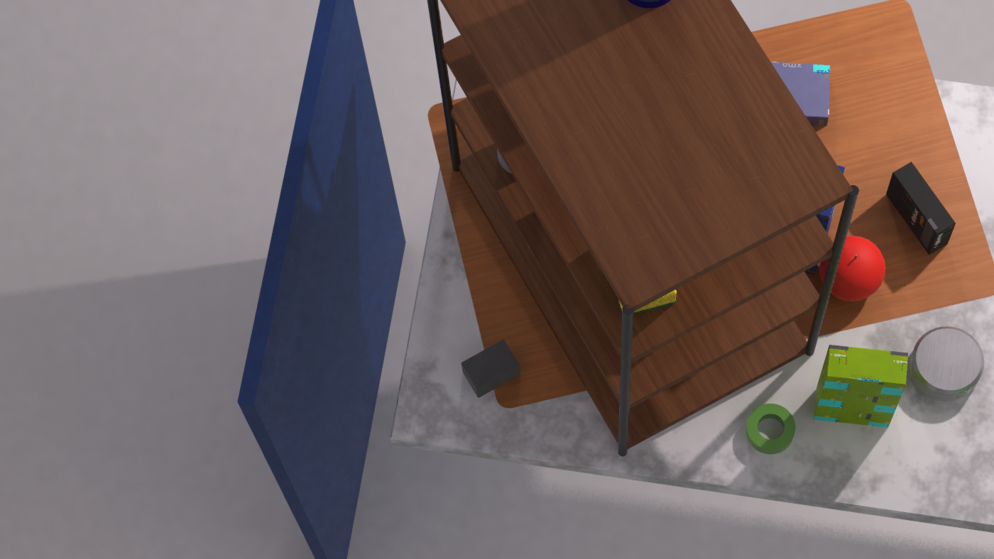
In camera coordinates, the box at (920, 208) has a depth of 286 centimetres.
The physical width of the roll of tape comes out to 6 centimetres.
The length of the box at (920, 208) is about 11 centimetres.
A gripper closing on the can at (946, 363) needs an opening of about 8 centimetres.
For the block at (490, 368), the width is 6 centimetres.
